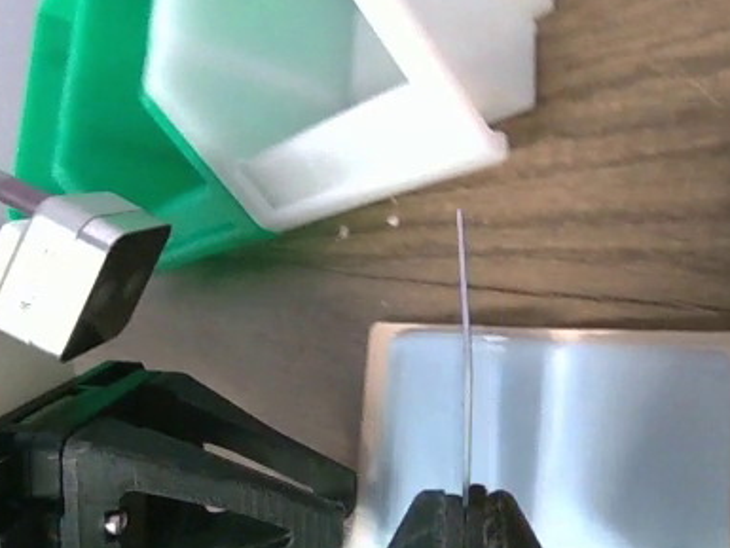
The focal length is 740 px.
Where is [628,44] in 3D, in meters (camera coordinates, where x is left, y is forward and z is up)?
(-0.072, 0.194, 0.063)

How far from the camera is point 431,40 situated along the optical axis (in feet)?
0.594

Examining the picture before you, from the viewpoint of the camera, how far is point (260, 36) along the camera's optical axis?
0.280 meters

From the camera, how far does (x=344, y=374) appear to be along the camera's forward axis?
0.286m

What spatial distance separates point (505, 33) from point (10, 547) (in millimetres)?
192

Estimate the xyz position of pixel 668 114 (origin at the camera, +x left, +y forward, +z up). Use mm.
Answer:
(-77, 180, 41)

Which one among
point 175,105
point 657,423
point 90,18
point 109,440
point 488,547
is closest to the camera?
point 488,547

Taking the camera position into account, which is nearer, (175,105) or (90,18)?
(175,105)

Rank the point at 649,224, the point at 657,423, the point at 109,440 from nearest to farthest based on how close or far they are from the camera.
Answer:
the point at 657,423
the point at 649,224
the point at 109,440

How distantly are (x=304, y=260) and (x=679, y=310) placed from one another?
18.5cm

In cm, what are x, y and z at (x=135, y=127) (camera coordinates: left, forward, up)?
(11.1, 37.6, 7.2)

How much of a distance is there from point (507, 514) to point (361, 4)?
13.5cm

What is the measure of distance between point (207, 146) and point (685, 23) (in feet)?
0.534

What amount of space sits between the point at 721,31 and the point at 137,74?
29.0 cm

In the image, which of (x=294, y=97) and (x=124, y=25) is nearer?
(x=294, y=97)

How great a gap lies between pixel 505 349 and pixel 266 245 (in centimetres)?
18.0

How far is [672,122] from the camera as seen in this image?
0.179 metres

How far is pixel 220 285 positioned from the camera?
1.285ft

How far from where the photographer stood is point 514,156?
0.739 ft

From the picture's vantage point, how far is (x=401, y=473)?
0.230 m

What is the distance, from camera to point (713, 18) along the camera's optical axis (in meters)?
0.172

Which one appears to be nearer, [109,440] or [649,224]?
[649,224]

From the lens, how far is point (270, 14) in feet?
0.929
